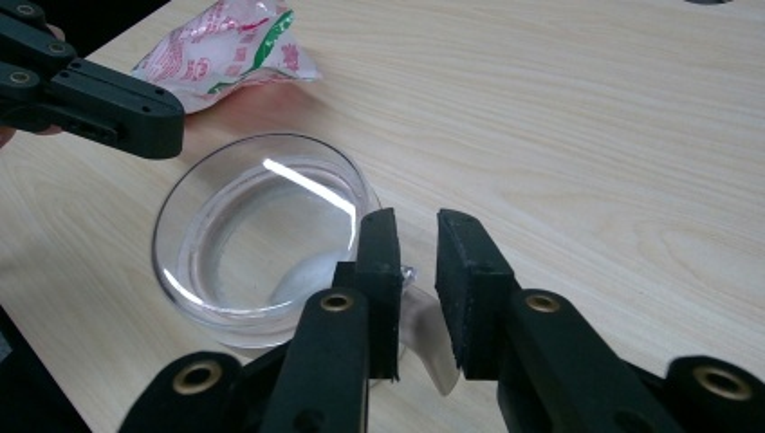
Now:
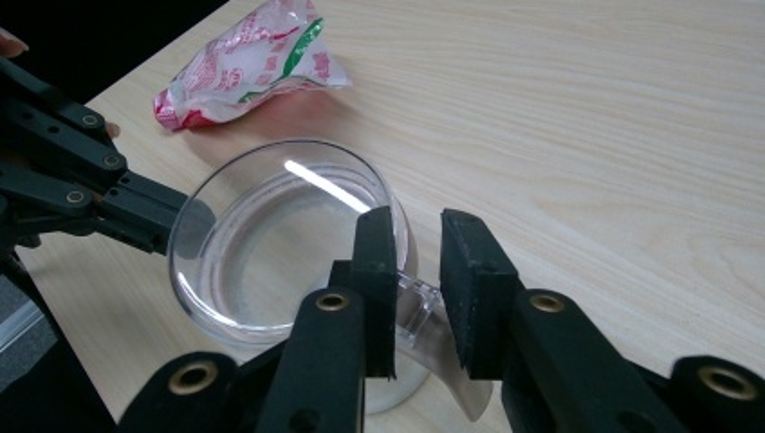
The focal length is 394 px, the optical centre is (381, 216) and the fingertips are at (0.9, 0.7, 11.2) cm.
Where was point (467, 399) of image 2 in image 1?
[439, 372]
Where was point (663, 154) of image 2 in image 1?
[612, 148]
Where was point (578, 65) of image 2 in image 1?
[537, 64]
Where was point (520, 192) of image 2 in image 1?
[485, 183]
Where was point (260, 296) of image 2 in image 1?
[240, 283]
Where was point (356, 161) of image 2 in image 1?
[334, 155]
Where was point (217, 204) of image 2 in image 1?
[192, 200]
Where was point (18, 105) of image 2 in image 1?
out of view
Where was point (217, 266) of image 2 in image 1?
[195, 255]
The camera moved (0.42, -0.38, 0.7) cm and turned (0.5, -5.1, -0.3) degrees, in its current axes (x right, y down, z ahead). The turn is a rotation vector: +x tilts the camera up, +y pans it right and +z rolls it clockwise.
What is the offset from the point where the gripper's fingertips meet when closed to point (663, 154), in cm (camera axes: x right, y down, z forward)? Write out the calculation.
Match in image 1: (612, 148)
Lens distortion: small
Corrected for the turn = (612, 148) rotated by (-0.5, 5.1, 0.3) degrees = (662, 149)
Parallax in y = 149 - 154 = -5 px, too small to triangulate
Estimated depth ≈ 23.3 cm
Right of the camera = (x - centre x) × depth / focal length = (663 - 381) × 23.3 / 394 = 16.7 cm
Down from the camera = (y - centre y) × depth / focal length = (154 - 216) × 23.3 / 394 = -3.7 cm
Offset = (right, down, depth) - fingertips = (16.7, -3.7, 23.3) - (0.9, 0.7, 11.2) = (15.8, -4.4, 12.1) cm
Between the fingers? no
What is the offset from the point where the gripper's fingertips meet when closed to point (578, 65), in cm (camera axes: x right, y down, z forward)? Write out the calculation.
Match in image 1: (537, 64)
Lens distortion: small
Corrected for the turn = (537, 64) rotated by (-0.5, 5.1, 0.3) degrees = (579, 63)
Parallax in y = 63 - 65 = -2 px, too small to triangulate
Estimated depth ≈ 29.4 cm
Right of the camera = (x - centre x) × depth / focal length = (578 - 381) × 29.4 / 394 = 14.7 cm
Down from the camera = (y - centre y) × depth / focal length = (65 - 216) × 29.4 / 394 = -11.3 cm
Offset = (right, down, depth) - fingertips = (14.7, -11.3, 29.4) - (0.9, 0.7, 11.2) = (13.8, -12.0, 18.2) cm
Between the fingers? no
